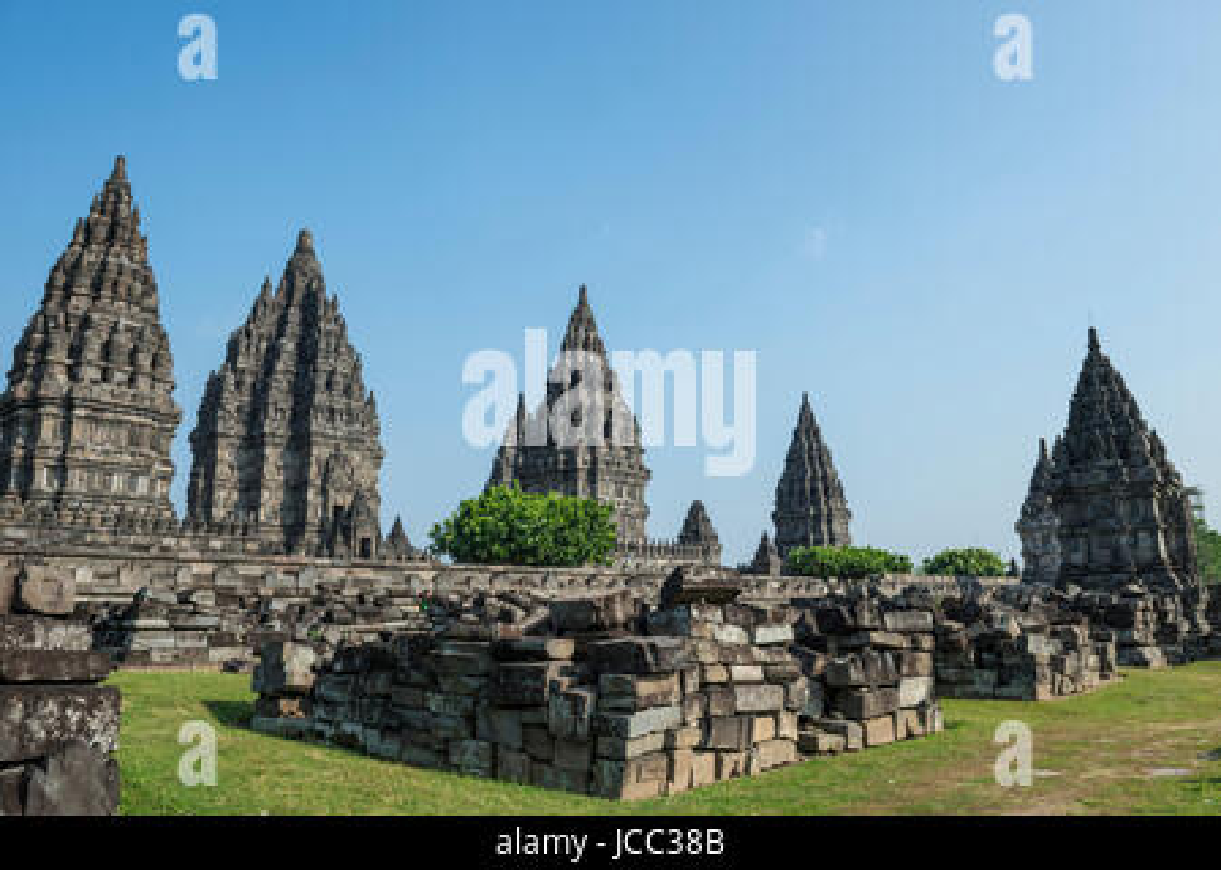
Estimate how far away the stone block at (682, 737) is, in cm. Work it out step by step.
Endpoints: (667, 737), (701, 737)
Physical size ~ 29.5 cm
Size in the image = 701 - 667 = 34 px
Focal length ~ 840 px
Depth = focal length * physical size / size in the image = 840 * 29.5 / 34 = 728.8 cm
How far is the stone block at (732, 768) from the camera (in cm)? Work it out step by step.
Endpoints: (714, 762), (751, 762)
Physical size ~ 33.1 cm
Size in the image = 751 - 714 = 37 px
Depth = focal length * physical size / size in the image = 840 * 33.1 / 37 = 751.5 cm
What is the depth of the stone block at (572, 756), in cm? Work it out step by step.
Endpoints: (553, 752), (592, 752)
Physical size ~ 31.5 cm
Size in the image = 592 - 553 = 39 px
Depth = focal length * physical size / size in the image = 840 * 31.5 / 39 = 678.5 cm
